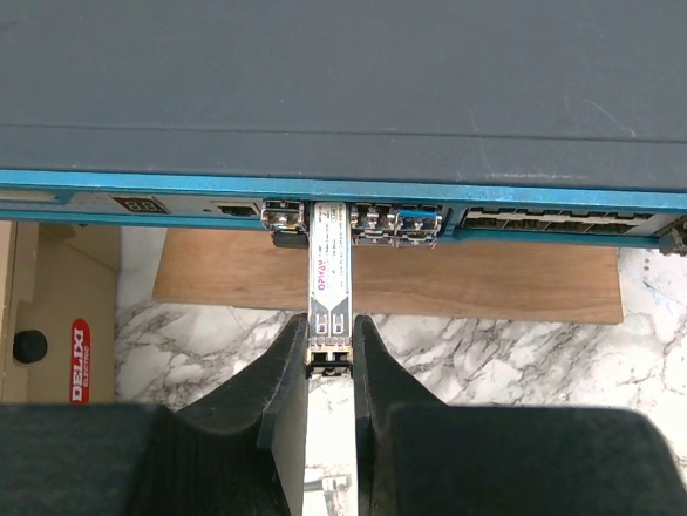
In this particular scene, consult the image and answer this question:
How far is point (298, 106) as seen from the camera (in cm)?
14.7

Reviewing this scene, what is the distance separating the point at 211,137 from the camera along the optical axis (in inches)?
5.78

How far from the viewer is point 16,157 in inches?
5.95

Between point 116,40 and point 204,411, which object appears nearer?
point 204,411

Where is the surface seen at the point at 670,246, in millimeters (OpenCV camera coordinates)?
(110, -4, 150)

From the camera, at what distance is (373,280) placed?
434mm

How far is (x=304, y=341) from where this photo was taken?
0.12m

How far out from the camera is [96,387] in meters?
0.40

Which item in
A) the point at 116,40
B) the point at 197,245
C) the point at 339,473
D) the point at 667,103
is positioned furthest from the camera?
the point at 197,245

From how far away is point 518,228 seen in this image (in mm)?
163

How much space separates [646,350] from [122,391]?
1.588 feet

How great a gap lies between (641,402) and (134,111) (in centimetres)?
43.1

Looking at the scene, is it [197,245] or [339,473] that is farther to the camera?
[197,245]

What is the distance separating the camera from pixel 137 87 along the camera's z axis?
0.508 ft

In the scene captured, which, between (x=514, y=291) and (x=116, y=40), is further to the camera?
(x=514, y=291)

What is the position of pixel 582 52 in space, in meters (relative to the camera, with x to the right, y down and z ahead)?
(0.076, -0.065, 0.144)

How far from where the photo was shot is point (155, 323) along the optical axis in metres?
0.46

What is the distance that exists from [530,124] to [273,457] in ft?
0.39

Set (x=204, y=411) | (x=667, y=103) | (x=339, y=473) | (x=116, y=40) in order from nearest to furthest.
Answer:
(x=204, y=411), (x=667, y=103), (x=116, y=40), (x=339, y=473)

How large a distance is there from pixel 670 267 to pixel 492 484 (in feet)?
1.59

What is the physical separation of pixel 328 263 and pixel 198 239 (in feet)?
1.18

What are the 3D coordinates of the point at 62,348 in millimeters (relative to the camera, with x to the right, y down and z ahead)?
(-223, 72, 365)

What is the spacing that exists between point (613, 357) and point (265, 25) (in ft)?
1.29
